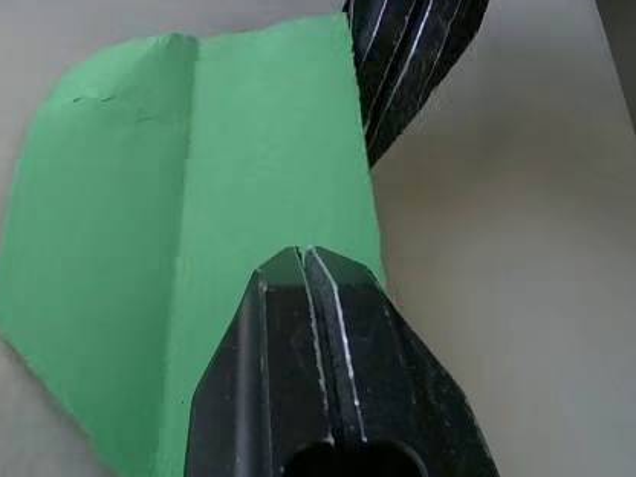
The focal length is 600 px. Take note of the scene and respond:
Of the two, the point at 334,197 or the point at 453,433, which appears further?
the point at 334,197

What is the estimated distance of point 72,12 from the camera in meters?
0.163

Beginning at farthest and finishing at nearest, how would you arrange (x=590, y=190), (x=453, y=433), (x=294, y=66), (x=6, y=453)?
(x=590, y=190) > (x=294, y=66) > (x=6, y=453) > (x=453, y=433)

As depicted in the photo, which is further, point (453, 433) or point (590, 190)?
point (590, 190)

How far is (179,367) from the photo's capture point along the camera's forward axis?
0.098 m

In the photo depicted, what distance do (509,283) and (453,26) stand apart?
0.205 feet

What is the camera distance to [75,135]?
0.127 meters

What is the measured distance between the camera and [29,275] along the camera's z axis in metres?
0.111

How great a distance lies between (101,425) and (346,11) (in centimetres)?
10.8

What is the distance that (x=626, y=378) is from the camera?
0.148 metres

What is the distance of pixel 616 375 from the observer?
0.148 metres

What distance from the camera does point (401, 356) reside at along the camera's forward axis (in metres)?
0.068

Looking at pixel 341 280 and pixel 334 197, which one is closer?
pixel 341 280

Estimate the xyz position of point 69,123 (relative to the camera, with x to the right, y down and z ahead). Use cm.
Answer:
(-5.5, -2.6, 12.9)

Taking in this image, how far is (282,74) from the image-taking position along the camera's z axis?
12.9 cm

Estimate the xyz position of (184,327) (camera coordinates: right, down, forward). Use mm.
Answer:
(-23, 15, 102)

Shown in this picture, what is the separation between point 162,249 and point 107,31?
0.085m

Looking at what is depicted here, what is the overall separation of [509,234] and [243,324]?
106 mm

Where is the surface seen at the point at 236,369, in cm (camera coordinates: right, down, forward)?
(-0.9, 1.4, 6.6)

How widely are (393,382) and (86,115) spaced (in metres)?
0.098

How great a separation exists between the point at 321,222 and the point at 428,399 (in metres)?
0.052

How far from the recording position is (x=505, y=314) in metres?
0.147

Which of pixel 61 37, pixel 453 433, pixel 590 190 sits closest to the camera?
pixel 453 433
